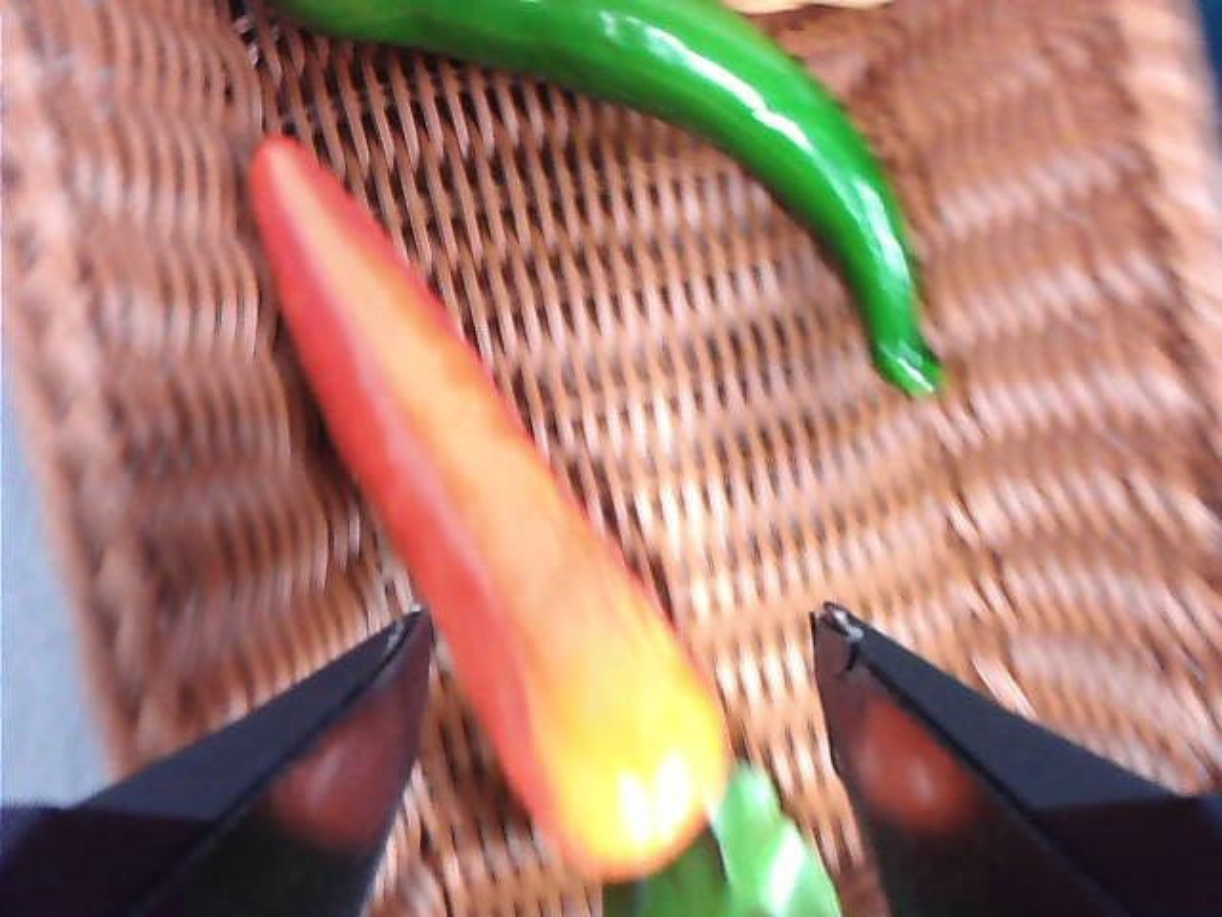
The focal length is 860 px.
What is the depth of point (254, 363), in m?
0.157
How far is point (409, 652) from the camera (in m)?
0.099
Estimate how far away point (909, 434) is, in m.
0.203
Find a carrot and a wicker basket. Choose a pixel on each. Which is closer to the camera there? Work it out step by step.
Carrot: pixel (480, 537), depth ≈ 15.2 cm
Wicker basket: pixel (1070, 383), depth ≈ 17.5 cm
Comparison: 15.2 < 17.5
Answer: carrot
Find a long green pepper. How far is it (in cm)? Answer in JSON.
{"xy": [726, 98], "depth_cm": 17.8}
